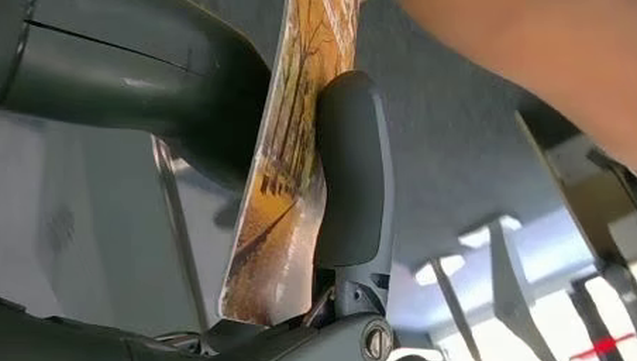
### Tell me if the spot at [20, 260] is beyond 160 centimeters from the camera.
Yes.

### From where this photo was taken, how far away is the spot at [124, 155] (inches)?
48.8 inches.

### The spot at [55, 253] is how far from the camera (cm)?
113.6 centimeters.

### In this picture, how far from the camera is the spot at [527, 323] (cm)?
304.6 centimeters.

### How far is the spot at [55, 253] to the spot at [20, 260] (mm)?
1143 millimeters.

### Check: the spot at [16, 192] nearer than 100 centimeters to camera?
No.

